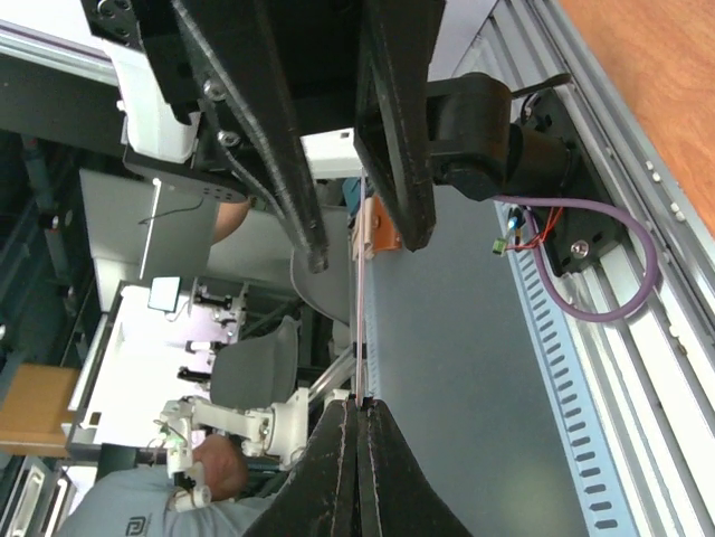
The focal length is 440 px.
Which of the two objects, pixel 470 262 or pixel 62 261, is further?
pixel 62 261

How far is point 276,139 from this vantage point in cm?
11.2

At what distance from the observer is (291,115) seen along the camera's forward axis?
0.372 feet

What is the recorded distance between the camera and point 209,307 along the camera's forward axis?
161.10 inches

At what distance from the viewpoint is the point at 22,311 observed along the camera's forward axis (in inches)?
159.17

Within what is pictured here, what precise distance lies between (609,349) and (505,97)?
0.692 ft

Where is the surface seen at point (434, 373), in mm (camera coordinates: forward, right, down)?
(566, 103, 139)

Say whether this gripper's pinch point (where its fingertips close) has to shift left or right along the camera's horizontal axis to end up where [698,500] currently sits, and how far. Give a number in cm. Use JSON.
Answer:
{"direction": "right", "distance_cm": 20.4}

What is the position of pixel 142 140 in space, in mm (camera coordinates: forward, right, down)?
(404, -196, -115)

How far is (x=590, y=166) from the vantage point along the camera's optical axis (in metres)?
0.37

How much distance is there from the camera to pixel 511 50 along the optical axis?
537mm

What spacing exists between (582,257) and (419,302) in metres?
0.30

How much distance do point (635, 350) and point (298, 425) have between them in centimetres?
79.4

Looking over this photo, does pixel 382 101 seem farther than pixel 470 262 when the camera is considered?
No

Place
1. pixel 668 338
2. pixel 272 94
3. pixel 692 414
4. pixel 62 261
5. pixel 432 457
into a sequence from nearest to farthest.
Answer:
pixel 272 94
pixel 692 414
pixel 668 338
pixel 432 457
pixel 62 261

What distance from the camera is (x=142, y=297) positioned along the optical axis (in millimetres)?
4343

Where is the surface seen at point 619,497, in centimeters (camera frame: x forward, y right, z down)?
(30.0, 18.3, 16.0)

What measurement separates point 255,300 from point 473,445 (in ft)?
12.11

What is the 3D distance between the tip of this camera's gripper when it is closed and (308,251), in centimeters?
4.7

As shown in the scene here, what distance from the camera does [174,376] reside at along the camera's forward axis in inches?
161.48

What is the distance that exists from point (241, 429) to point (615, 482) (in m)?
0.84

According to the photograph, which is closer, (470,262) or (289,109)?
(289,109)

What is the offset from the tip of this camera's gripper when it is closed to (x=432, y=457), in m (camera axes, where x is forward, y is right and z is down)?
(0.438, 0.095, 0.199)

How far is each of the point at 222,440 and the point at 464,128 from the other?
3.076 feet

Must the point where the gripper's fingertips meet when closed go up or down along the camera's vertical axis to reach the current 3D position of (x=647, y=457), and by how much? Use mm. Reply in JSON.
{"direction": "down", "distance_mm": 94}

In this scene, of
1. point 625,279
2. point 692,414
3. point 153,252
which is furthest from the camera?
point 153,252

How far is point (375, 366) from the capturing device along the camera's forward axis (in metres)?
0.75
